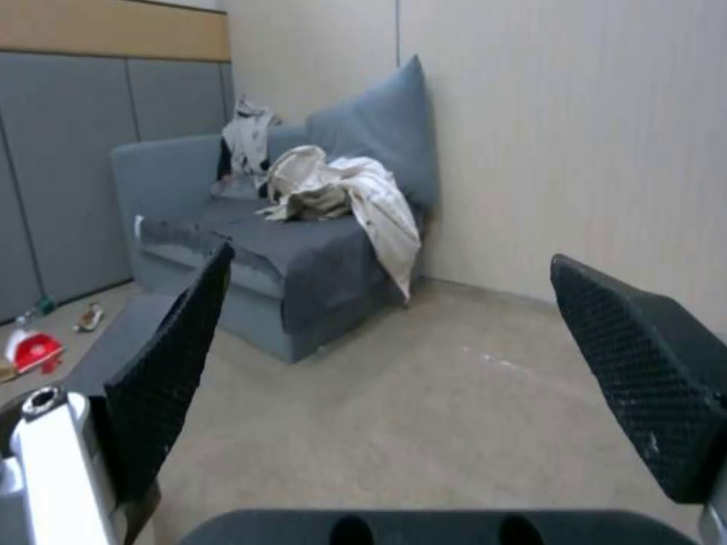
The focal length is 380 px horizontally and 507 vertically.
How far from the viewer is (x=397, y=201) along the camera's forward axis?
136.1 cm

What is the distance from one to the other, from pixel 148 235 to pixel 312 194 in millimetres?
829

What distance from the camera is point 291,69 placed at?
76.50 inches

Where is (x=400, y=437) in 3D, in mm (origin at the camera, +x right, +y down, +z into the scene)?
(81, 277, 838)

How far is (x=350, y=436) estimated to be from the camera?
33.82 inches

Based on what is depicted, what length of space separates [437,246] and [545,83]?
0.597 m

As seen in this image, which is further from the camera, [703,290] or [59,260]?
[59,260]

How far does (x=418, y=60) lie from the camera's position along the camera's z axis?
4.599 ft

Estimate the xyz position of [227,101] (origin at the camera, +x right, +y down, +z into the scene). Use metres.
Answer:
(-0.833, -0.784, 2.290)

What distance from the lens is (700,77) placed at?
975 millimetres

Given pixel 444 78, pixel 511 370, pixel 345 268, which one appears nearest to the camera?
pixel 511 370

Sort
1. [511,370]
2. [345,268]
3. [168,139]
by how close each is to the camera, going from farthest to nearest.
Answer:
[168,139] → [345,268] → [511,370]

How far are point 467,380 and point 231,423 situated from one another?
614 mm

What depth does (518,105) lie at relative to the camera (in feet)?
4.169

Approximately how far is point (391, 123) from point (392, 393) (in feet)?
2.683

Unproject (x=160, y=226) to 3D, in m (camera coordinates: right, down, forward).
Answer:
(-0.844, -0.143, 1.554)

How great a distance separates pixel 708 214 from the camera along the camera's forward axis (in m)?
1.015

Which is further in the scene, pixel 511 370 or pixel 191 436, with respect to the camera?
pixel 511 370

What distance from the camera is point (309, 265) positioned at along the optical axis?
1.092m

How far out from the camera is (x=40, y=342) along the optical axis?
53.90 inches

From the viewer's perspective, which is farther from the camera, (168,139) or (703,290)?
(168,139)

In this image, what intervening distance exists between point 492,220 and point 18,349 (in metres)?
1.750

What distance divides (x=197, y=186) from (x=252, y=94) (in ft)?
1.716
